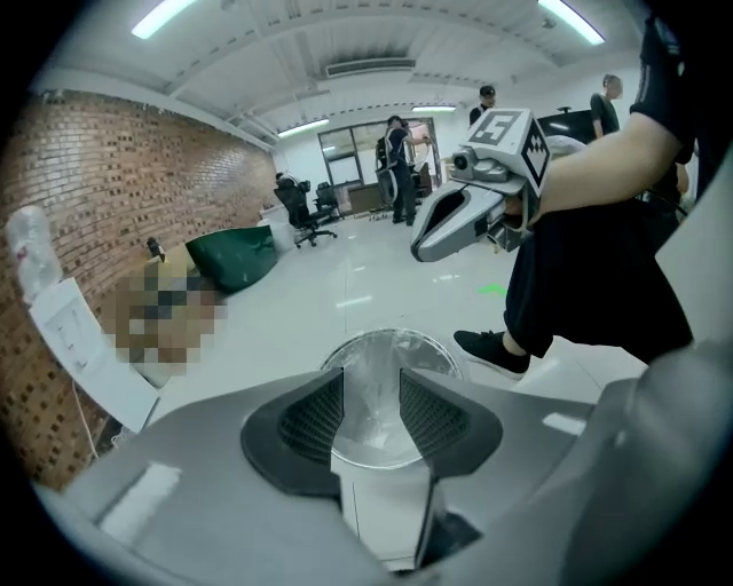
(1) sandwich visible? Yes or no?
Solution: No
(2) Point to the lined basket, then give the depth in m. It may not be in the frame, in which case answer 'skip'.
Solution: x=425, y=350, 0.30 meters
